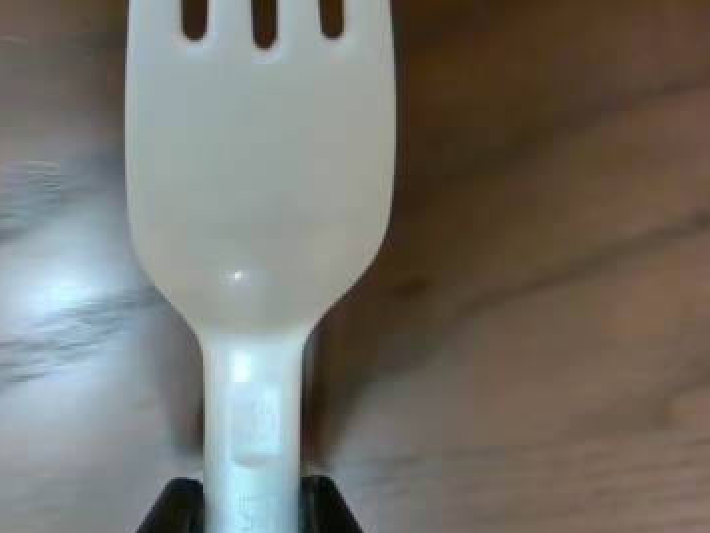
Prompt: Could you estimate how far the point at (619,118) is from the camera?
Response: ~0.081 m

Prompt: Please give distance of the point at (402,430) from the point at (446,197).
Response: ~0.038 m

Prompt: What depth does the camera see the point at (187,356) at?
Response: ~0.090 m

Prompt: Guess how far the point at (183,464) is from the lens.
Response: ~0.100 m

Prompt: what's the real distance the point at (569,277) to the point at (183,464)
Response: ~0.064 m

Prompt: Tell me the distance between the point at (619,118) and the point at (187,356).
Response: ~0.063 m

